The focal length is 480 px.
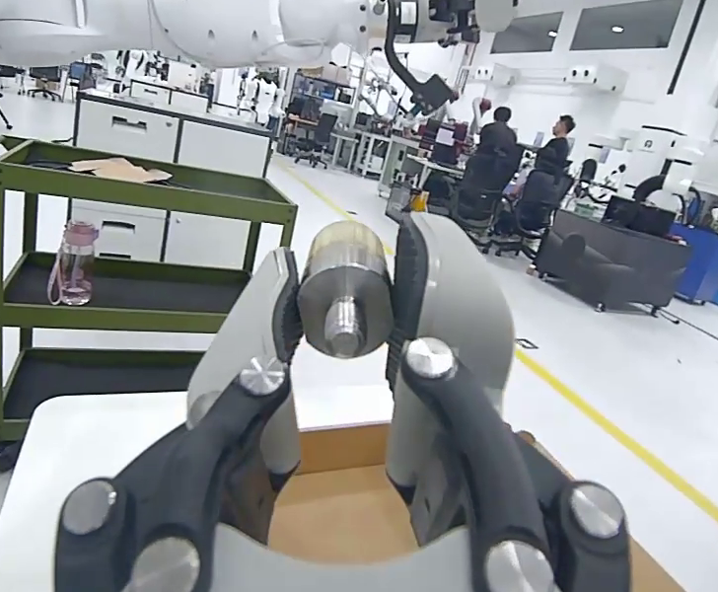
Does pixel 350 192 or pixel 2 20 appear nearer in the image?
pixel 2 20

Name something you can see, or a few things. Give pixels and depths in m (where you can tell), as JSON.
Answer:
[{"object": "green cart", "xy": [132, 192], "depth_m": 1.001}, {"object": "metal stub", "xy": [340, 301]}]

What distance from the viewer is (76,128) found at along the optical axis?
159.5 centimetres

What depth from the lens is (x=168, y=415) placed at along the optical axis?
0.647m

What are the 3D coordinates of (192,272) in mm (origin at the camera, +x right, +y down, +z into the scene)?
(-522, -71, 1454)

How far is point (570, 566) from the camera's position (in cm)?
6.7

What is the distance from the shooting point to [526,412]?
188.1 cm

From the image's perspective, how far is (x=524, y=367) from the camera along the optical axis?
7.349 ft

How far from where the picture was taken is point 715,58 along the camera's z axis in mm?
4521

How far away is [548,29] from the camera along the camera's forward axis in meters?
5.917

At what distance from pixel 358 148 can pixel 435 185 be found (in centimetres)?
173.1

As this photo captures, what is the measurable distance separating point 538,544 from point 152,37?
23.90 inches

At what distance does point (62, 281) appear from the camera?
3.846 feet

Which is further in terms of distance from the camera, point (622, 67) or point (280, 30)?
point (622, 67)

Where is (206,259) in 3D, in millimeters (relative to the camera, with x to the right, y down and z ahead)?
(-688, -163, 2080)

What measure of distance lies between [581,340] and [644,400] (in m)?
0.561

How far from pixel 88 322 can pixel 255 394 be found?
3.921 feet

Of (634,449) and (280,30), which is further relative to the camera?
(634,449)
